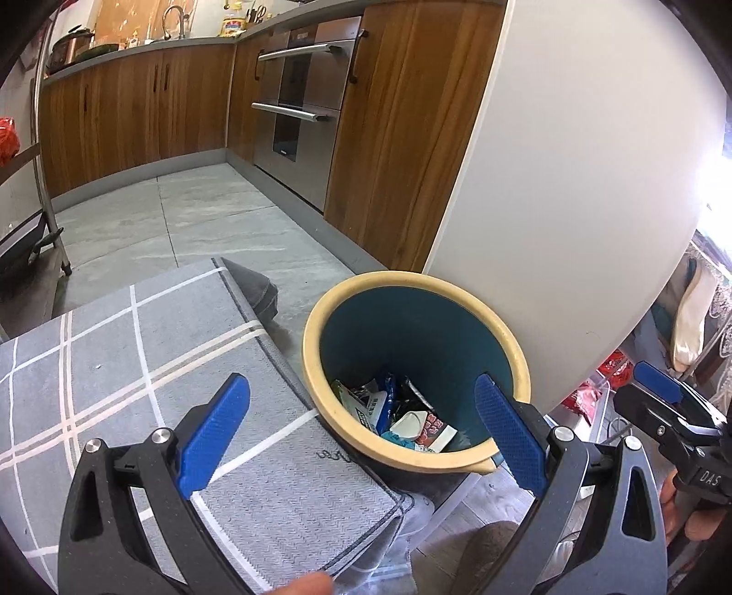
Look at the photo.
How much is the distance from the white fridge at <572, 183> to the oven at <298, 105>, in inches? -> 32.4
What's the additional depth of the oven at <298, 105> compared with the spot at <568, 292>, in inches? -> 17.6
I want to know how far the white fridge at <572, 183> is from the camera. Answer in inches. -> 9.2
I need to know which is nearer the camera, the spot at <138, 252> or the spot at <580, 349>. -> spot at <580, 349>
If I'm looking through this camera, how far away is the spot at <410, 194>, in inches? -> 21.6
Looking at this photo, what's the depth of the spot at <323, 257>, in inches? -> 33.0
